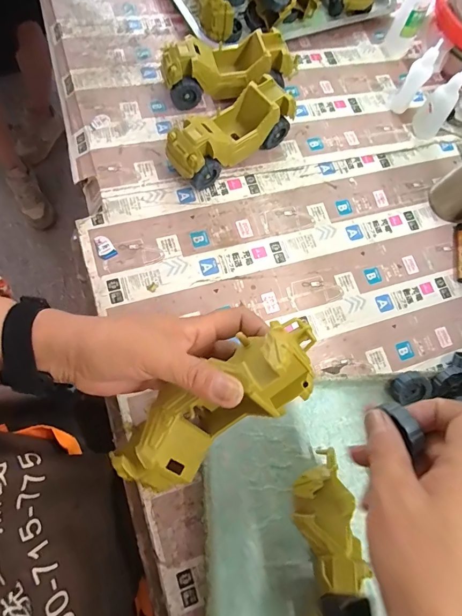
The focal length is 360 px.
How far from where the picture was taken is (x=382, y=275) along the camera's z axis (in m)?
0.439

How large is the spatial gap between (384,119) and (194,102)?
0.893 ft

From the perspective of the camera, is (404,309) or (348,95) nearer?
(404,309)

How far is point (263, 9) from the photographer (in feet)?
1.755

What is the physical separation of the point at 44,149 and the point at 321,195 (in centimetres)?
119.7

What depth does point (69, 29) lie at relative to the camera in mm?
504

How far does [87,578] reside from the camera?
30.5 centimetres

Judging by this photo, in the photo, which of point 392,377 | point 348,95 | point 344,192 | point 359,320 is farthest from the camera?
point 348,95

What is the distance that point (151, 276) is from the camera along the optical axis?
0.396 meters

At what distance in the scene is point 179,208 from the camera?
0.429 metres

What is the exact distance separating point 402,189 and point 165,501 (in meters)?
0.468

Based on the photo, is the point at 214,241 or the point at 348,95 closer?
the point at 214,241

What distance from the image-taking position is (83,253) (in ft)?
1.290

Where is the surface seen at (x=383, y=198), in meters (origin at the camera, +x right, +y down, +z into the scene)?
(0.200, -0.143, 0.471)

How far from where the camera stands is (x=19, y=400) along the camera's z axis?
385 millimetres

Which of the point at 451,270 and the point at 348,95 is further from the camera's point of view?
the point at 348,95

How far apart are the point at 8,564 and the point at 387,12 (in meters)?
0.830

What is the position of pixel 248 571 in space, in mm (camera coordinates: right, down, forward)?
(16, 236, 323)

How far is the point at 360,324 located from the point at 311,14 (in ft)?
1.604

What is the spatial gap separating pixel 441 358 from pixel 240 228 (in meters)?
0.281

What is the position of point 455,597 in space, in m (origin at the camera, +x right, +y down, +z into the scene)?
(0.107, 0.138, 0.172)

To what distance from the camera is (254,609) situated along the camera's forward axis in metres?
0.316

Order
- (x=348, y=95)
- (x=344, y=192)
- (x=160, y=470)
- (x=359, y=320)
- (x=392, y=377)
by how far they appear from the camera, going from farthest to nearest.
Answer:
1. (x=348, y=95)
2. (x=344, y=192)
3. (x=359, y=320)
4. (x=392, y=377)
5. (x=160, y=470)
